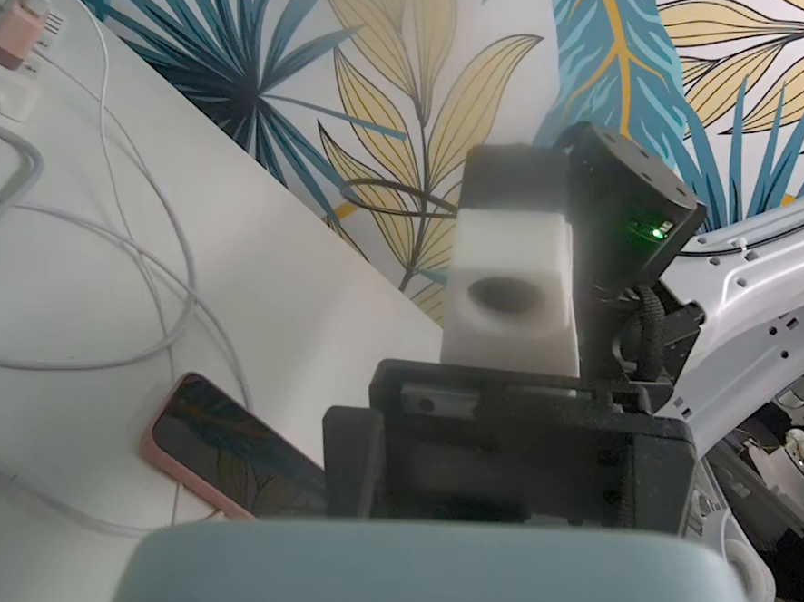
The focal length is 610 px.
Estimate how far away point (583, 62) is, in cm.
73.5
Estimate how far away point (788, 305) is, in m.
0.378
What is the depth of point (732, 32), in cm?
70.7
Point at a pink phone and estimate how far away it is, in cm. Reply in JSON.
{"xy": [208, 441], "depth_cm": 40.5}
